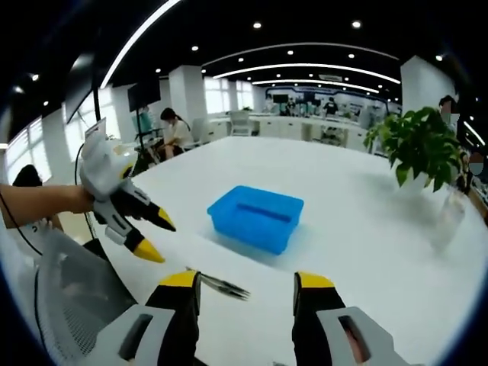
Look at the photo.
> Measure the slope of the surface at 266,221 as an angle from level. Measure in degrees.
1
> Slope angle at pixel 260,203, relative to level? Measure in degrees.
79
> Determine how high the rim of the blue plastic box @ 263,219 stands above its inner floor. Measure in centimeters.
5.0
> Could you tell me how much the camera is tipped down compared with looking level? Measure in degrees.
27
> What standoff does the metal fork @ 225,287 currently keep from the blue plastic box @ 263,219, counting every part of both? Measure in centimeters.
8.2
